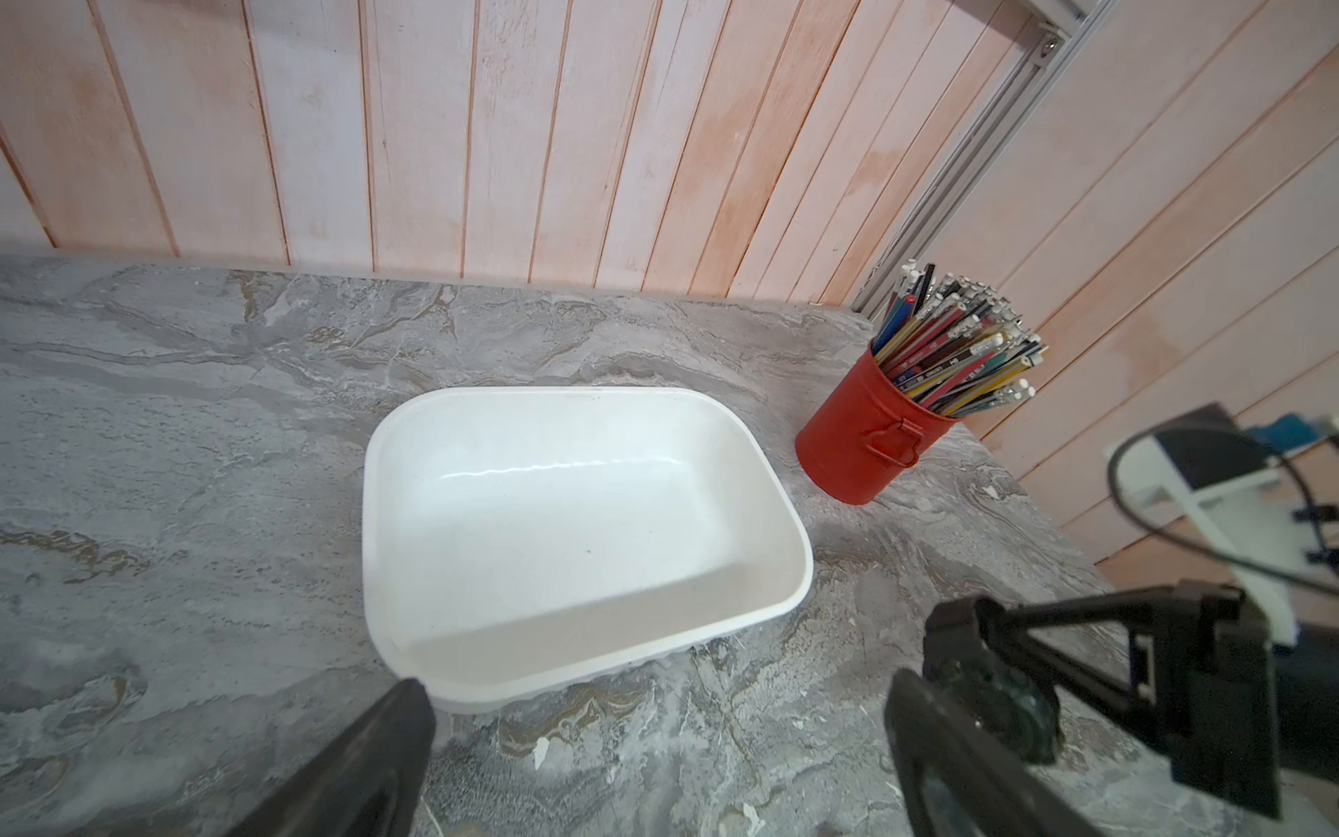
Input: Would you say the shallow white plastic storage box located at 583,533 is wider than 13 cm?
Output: Yes.
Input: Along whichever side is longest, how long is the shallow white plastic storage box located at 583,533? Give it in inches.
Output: 9.3
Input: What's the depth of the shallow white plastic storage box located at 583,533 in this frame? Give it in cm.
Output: 31.0
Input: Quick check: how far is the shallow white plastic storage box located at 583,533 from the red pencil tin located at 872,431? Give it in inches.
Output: 9.4
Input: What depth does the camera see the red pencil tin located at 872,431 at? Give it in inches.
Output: 14.8
